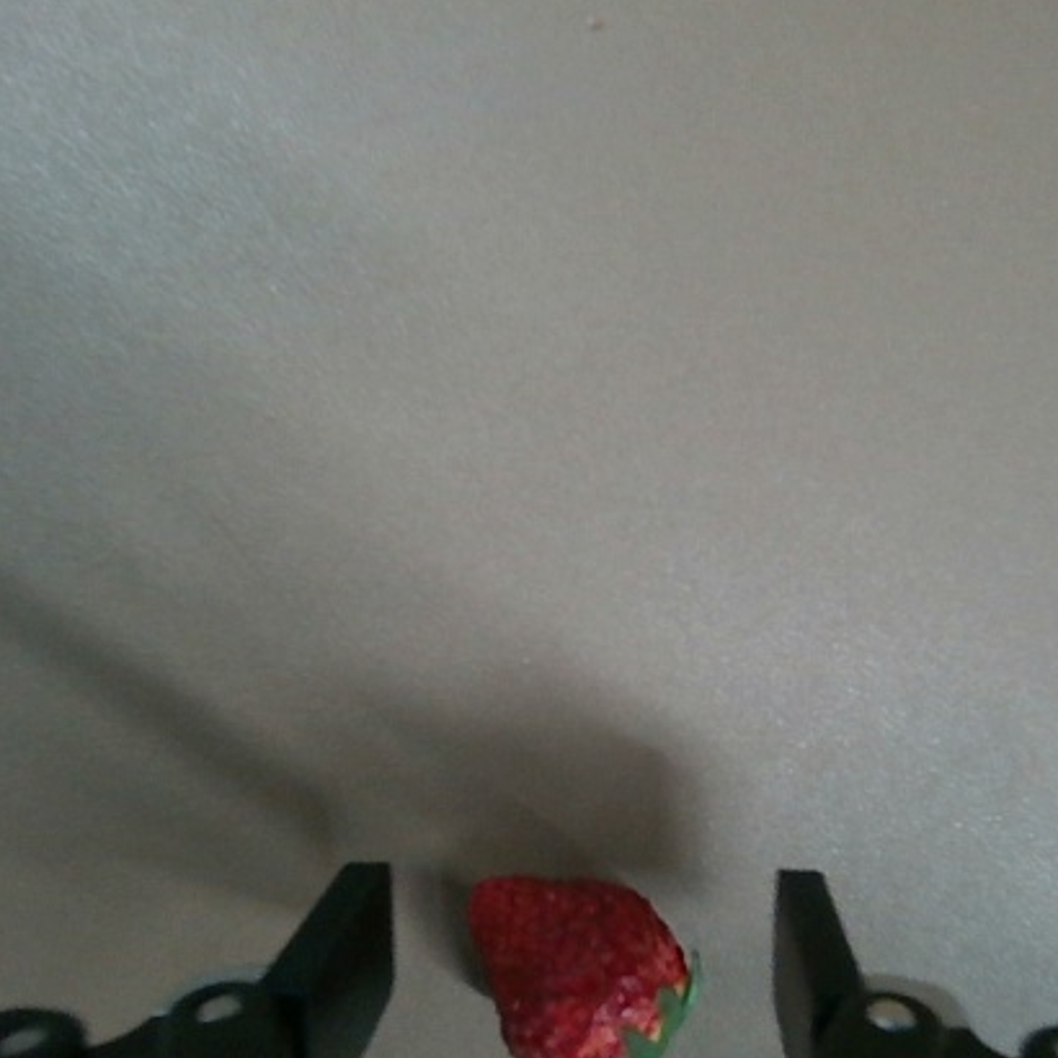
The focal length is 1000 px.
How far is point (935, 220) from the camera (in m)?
0.174
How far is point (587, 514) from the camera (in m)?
0.168
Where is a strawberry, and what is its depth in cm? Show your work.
Position in the image: (589, 968)
Edges: (497, 1002), (681, 949)
Size in pixels = √((681 - 497)² + (1002 - 949)²) = 191 px
True size ≈ 3.0 cm
Distance = focal length · true size / size in pixels = 1000 · 3.0 / 191 = 15.7 cm
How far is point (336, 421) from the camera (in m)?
0.161
